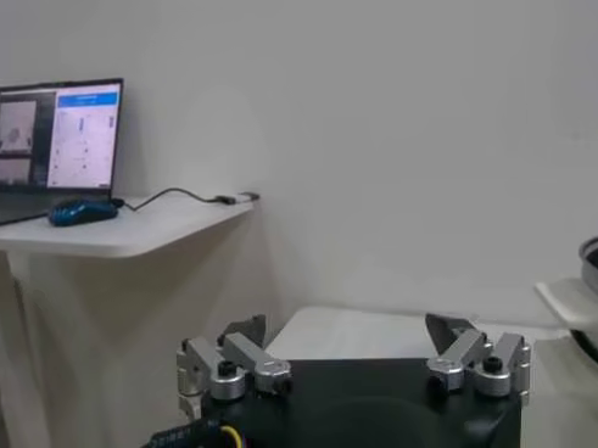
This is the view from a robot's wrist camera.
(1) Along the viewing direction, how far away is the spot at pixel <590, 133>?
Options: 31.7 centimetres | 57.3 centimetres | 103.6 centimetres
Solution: 57.3 centimetres
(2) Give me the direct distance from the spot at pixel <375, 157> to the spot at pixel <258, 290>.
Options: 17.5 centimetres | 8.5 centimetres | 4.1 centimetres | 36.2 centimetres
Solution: 36.2 centimetres
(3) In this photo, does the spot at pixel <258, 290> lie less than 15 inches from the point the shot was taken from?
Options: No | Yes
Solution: No
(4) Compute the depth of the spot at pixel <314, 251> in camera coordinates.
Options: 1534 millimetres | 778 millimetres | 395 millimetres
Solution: 778 millimetres
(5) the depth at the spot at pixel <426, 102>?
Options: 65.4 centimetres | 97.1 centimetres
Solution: 65.4 centimetres
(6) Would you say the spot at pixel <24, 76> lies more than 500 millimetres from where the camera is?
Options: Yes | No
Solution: Yes
